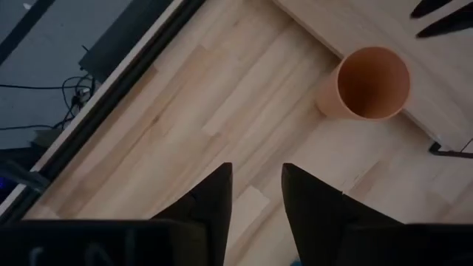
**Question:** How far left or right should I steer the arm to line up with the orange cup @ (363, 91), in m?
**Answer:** right 0.173

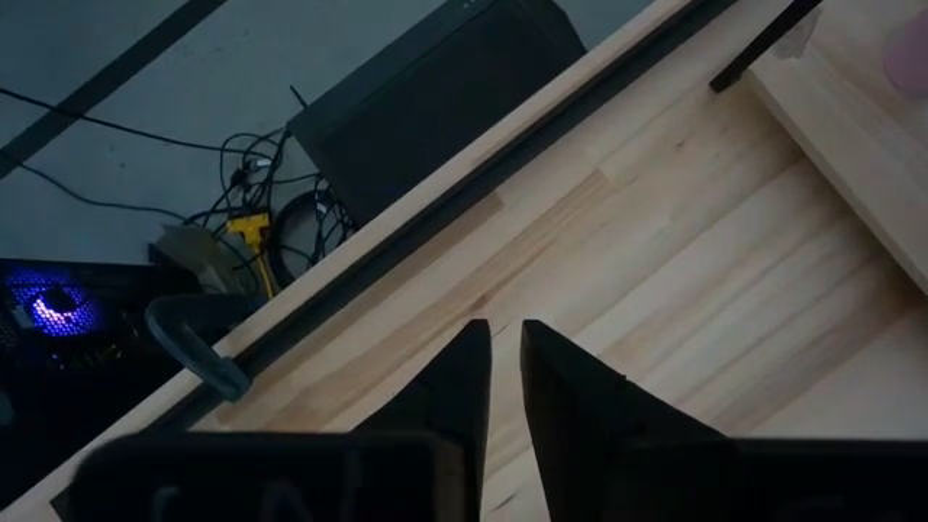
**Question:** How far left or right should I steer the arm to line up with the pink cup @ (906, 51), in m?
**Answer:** right 0.287

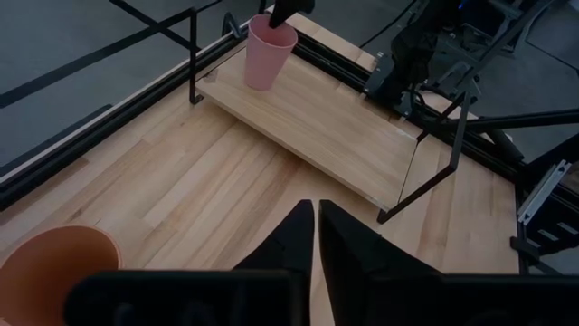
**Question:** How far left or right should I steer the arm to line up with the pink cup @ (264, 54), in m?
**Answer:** left 0.055

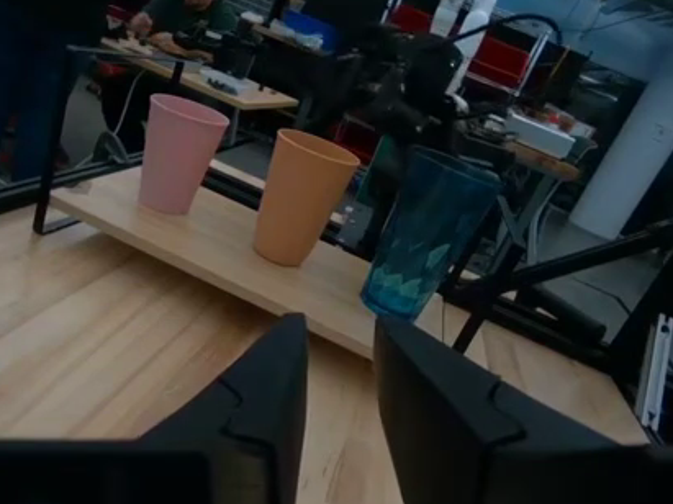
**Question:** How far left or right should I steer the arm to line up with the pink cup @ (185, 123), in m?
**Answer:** left 0.121

